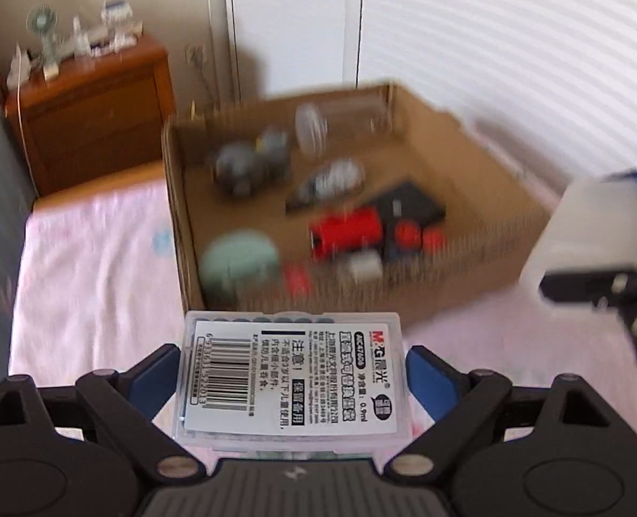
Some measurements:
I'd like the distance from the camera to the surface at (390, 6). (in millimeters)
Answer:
624 mm or so.
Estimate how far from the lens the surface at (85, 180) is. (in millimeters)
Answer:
About 1014 mm from the camera.
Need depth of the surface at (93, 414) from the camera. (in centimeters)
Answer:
Around 7.2 cm.
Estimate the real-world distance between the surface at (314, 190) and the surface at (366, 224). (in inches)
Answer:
3.8 in
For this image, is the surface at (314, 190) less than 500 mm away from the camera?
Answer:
yes
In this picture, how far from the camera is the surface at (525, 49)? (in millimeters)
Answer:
The surface at (525, 49) sits about 453 mm away.
